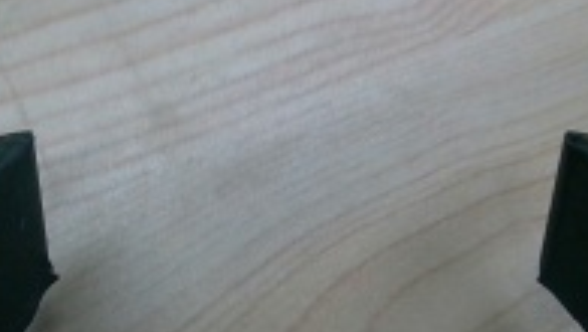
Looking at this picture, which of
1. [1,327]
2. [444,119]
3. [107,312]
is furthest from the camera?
[444,119]

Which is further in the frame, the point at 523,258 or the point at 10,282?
the point at 523,258

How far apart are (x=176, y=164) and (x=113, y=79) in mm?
22

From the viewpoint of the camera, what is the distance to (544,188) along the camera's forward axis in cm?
12.3

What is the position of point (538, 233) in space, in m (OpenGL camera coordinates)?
(0.043, -0.012, -0.118)

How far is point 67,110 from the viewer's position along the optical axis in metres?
0.118

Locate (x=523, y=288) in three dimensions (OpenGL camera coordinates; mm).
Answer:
(39, -21, -113)

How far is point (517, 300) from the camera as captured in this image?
0.112 m

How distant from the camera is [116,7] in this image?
5.13 inches

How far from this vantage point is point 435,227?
116mm

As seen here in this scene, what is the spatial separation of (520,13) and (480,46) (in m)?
0.013

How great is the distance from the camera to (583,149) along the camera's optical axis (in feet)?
0.303

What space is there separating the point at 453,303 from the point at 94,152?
6.7cm

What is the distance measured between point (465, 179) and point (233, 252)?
0.147 feet

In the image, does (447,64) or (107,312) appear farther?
(447,64)

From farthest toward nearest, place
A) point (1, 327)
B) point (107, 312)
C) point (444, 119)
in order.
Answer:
point (444, 119)
point (107, 312)
point (1, 327)

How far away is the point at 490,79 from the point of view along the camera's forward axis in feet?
0.435

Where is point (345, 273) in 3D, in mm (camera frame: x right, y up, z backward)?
(8, -18, -110)

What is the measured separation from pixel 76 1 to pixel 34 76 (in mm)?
19

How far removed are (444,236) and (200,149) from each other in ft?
0.151

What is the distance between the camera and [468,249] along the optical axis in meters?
0.115

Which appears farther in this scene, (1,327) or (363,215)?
(363,215)

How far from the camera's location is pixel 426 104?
5.05 inches
